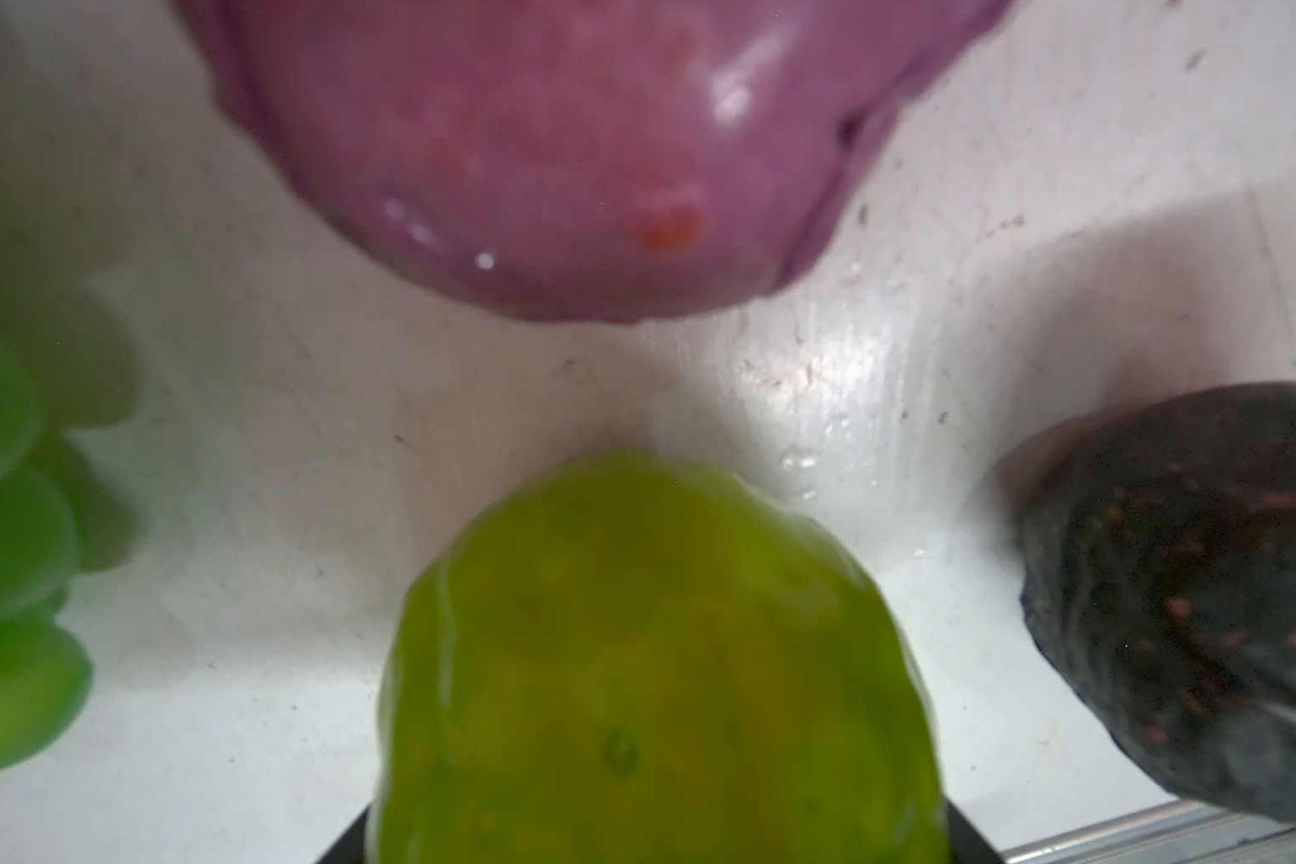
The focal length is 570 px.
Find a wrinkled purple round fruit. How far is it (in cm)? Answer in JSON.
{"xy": [1242, 533], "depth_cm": 7.1}
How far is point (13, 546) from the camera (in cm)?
6.0
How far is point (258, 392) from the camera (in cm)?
8.0
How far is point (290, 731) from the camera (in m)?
0.113
